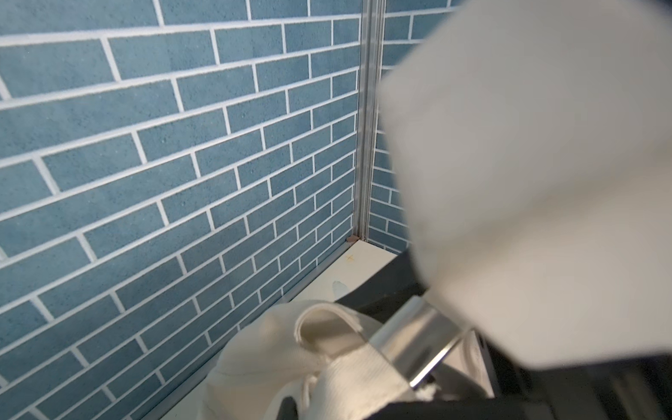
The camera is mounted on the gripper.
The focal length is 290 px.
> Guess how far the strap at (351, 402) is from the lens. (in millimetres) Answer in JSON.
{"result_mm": 67}
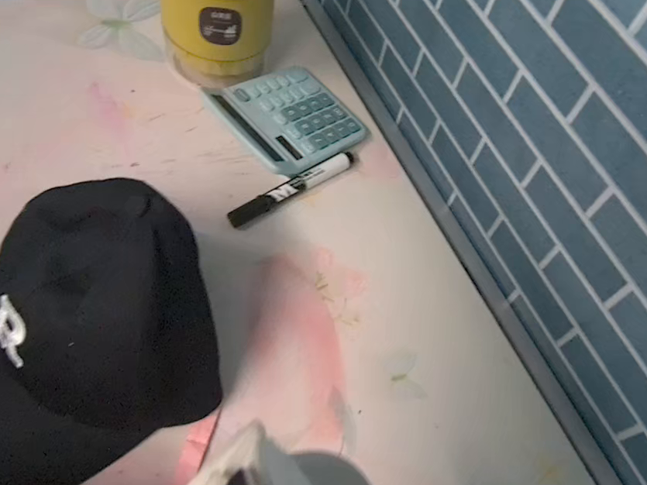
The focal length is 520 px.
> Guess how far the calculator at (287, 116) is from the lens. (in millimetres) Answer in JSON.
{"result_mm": 572}
